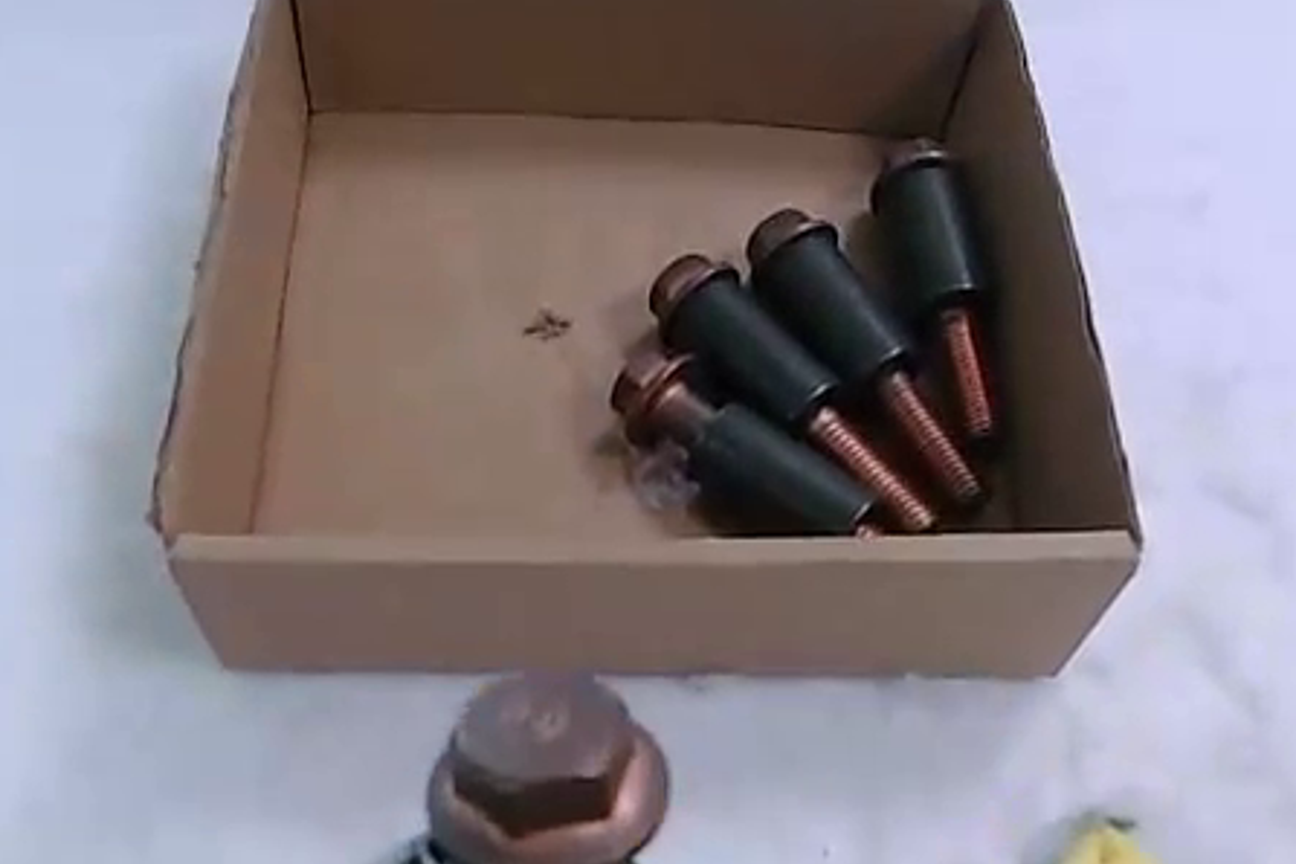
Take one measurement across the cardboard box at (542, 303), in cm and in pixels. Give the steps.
Real size ≈ 16.2 cm
Edges: (191, 300), (1087, 308)
Size in the image = √((1087 - 191)² + (308 - 300)²) = 896 px
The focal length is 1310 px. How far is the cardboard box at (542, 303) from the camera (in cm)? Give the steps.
Depth = focal length × real size / size in the image = 1310 × 16.2 / 896 = 23.7 cm
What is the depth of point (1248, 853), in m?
0.217
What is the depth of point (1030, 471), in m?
0.250
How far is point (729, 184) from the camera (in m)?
0.293
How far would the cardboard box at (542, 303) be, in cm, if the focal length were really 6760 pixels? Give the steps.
Depth = focal length × real size / size in the image = 6760 × 16.2 / 896 = 122.2 cm
